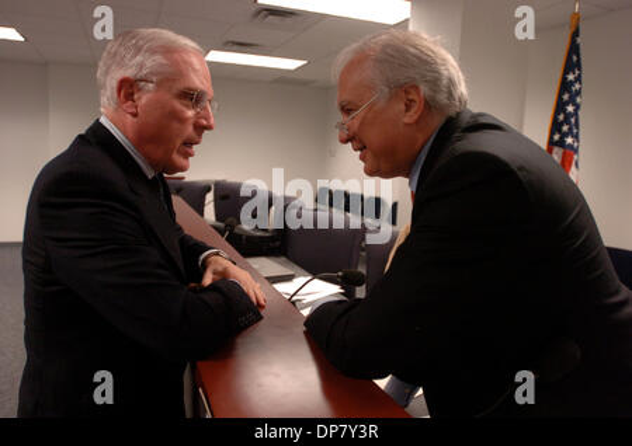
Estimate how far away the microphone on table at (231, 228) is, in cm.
218.6
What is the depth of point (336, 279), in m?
1.365
